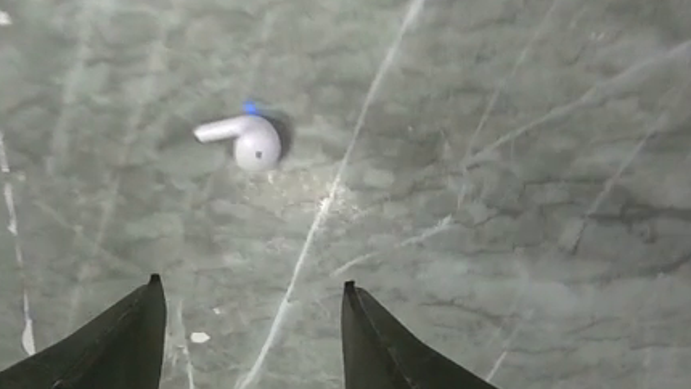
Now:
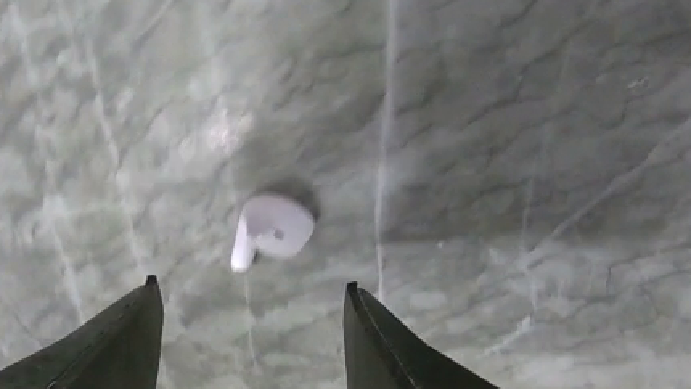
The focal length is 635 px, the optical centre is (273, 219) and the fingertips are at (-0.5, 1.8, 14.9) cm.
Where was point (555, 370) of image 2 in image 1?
[450, 273]
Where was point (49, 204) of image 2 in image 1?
out of view
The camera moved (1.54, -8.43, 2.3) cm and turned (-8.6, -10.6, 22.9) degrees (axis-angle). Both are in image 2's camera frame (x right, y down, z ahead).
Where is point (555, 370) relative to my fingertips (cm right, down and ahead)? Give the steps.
Match in image 1: (450, 273)
Lens distortion: small
Corrected for the turn = (450, 273) rotated by (8.6, 10.6, -22.9) degrees = (572, 76)
Parallax in y = 76 - 370 = -294 px
Pixels from centre = 76 - 219 = -143 px
Depth = (focal length × move down - pixels from centre × move ahead) / parallax = (635 × (-8.43) - (-143) × 2.3) / (-294) = (-5353.05 - (-328.9)) / (-294) = -5024.15 / (-294) = 17.1 cm
Right of the camera = (x - centre x) × depth / focal length = (555 - 273) × 17.1 / 635 = 7.6 cm
Down from the camera = (y - centre y) × depth / focal length = (370 - 219) × 17.1 / 635 = 4.1 cm
From the fingertips = (right, down, depth) - fingertips = (7.6, 4.1, 17.1) - (-0.5, 1.8, 14.9) = (8.1, 2.3, 2.2) cm
Would closing now pinch that exact spot? no
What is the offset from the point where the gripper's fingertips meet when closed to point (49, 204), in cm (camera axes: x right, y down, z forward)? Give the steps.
Match in image 1: out of view, so can't triangulate
Depth by eye ≈ 19.4 cm
Right of the camera = (x - centre x) × depth / focal length = (49 - 273) × 19.4 / 635 = -6.8 cm
Down from the camera = (y - centre y) × depth / focal length = (204 - 219) × 19.4 / 635 = -0.5 cm
From the fingertips = (right, down, depth) - fingertips = (-6.8, -0.5, 19.4) - (-0.5, 1.8, 14.9) = (-6.3, -2.3, 4.5) cm
Would closing now pinch that exact spot? no
